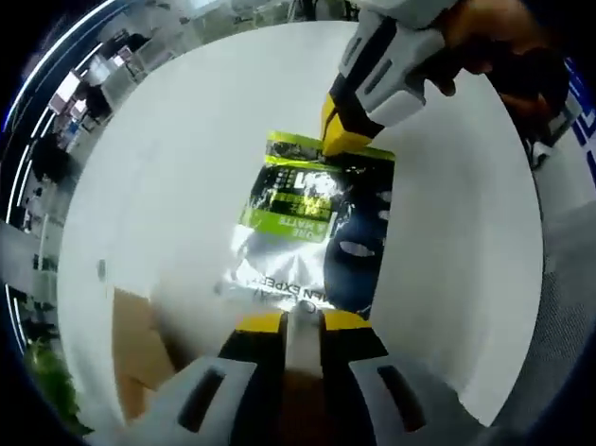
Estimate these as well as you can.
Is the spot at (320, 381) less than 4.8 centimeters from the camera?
No.

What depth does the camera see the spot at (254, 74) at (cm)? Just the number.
25.0

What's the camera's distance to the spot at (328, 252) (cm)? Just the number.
14.7

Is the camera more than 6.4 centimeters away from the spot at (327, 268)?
Yes.

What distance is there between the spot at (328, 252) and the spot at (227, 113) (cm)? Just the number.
21.8

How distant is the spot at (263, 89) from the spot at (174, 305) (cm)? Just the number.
28.5

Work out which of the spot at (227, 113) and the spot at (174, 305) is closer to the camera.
spot at (174, 305)

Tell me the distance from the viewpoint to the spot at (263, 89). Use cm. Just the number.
22.8

